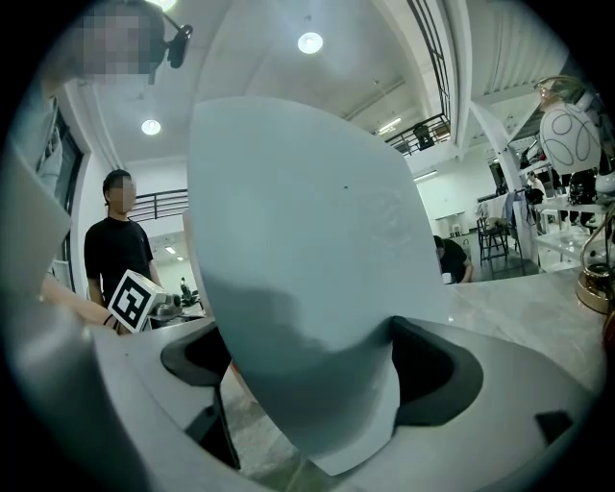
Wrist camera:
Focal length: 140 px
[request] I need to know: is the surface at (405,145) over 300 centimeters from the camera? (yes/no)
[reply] Yes
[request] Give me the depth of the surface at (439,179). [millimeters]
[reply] Around 3669 millimeters
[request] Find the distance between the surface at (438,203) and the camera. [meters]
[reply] Around 3.88 meters
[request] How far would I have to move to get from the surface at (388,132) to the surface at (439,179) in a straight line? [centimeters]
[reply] Around 398 centimeters
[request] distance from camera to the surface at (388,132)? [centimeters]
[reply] Around 559 centimeters
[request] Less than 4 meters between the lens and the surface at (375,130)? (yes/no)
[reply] No
